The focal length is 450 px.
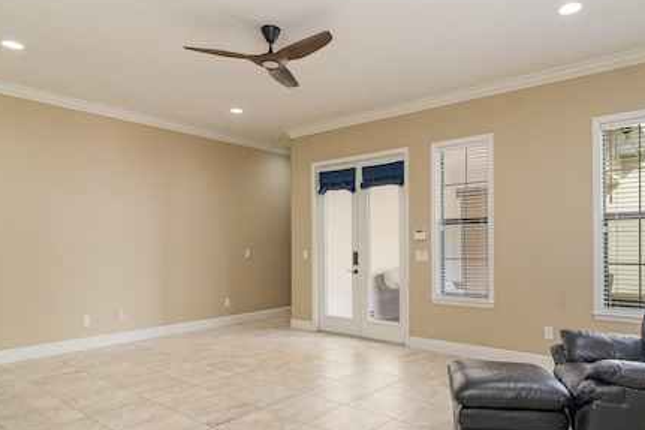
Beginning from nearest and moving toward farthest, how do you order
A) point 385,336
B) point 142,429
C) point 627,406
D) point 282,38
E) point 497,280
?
1. point 627,406
2. point 142,429
3. point 282,38
4. point 497,280
5. point 385,336

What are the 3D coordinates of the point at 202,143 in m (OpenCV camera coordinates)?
(-1.81, -1.08, 7.07)

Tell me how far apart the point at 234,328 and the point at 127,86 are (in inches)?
144

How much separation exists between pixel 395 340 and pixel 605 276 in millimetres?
2562

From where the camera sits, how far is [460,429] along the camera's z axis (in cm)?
261

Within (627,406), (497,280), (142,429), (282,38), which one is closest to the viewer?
(627,406)

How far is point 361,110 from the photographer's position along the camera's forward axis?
593 centimetres

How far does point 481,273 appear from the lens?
194 inches

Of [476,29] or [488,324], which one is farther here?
[488,324]

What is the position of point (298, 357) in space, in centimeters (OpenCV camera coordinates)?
(-27, 166, 508)

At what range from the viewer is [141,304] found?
20.2 ft

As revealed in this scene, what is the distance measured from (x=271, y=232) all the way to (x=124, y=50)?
13.9 feet

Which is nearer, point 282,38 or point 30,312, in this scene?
point 282,38

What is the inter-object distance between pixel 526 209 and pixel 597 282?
100 cm

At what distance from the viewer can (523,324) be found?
449cm

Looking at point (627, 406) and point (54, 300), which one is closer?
point (627, 406)

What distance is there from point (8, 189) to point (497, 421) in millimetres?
5421

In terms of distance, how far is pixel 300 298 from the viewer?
22.4 feet

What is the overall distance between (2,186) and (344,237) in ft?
13.3

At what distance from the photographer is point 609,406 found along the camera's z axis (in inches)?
85.8

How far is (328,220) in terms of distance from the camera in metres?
6.63

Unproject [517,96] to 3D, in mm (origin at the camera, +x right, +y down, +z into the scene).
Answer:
(2082, -1248, 4734)

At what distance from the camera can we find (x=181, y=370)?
4608 millimetres
